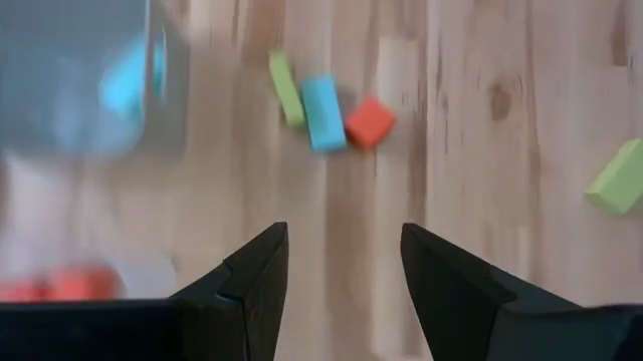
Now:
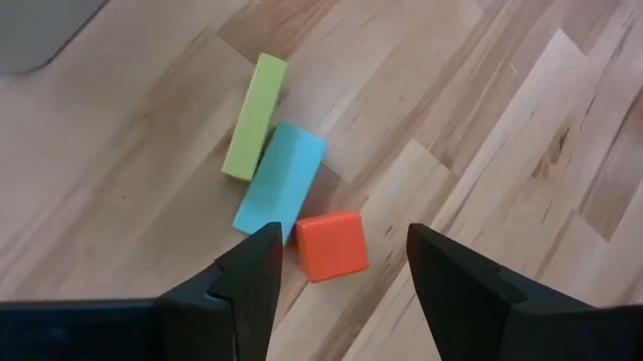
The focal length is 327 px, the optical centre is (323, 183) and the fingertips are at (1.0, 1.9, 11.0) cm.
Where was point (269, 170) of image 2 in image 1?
[312, 110]
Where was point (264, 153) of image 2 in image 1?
[304, 104]
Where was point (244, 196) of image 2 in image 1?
[309, 130]
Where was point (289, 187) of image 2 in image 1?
[328, 110]
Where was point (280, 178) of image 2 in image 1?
[320, 109]
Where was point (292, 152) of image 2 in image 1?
[317, 93]
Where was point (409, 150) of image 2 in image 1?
[383, 46]
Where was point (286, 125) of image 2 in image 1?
[306, 83]
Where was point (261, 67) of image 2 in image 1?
[273, 62]
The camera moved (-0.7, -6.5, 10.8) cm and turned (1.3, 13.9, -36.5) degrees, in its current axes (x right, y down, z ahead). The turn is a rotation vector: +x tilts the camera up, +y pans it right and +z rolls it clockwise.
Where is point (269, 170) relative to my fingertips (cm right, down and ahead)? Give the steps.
Match in image 1: (312, 110)
Lens distortion: small
Corrected for the turn = (312, 110) rotated by (-1.3, -13.9, 36.5) degrees = (281, 99)
Parallax in y = 99 - 170 = -71 px
Pixels from centre = 99 - 183 = -84 px
Depth = (focal length × move down - pixels from centre × move ahead) / parallax = (327 × (-6.5) - (-84) × 10.8) / (-71) = (-2125.5 - (-907.2)) / (-71) = -1218.3 / (-71) = 17.2 cm
Right of the camera = (x - centre x) × depth / focal length = (269 - 323) × 17.2 / 327 = -2.8 cm
Down from the camera = (y - centre y) × depth / focal length = (170 - 183) × 17.2 / 327 = -0.7 cm
Offset = (right, down, depth) - fingertips = (-2.8, -0.7, 17.2) - (1.0, 1.9, 11.0) = (-3.8, -2.6, 6.2) cm
Between the fingers? no
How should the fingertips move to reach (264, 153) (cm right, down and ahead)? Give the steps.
Match in image 1: (304, 104)
Lens distortion: small
Corrected for the turn = (304, 104) rotated by (-1.3, -13.9, 36.5) degrees = (278, 89)
Parallax in y = 89 - 153 = -64 px
Pixels from centre = 89 - 183 = -94 px
Depth = (focal length × move down - pixels from centre × move ahead) / parallax = (327 × (-6.5) - (-94) × 10.8) / (-64) = (-2125.5 - (-1015.2)) / (-64) = -1110.3 / (-64) = 17.3 cm
Right of the camera = (x - centre x) × depth / focal length = (264 - 323) × 17.3 / 327 = -3.1 cm
Down from the camera = (y - centre y) × depth / focal length = (153 - 183) × 17.3 / 327 = -1.6 cm
Offset = (right, down, depth) - fingertips = (-3.1, -1.6, 17.3) - (1.0, 1.9, 11.0) = (-4.1, -3.5, 6.3) cm
Between the fingers? no
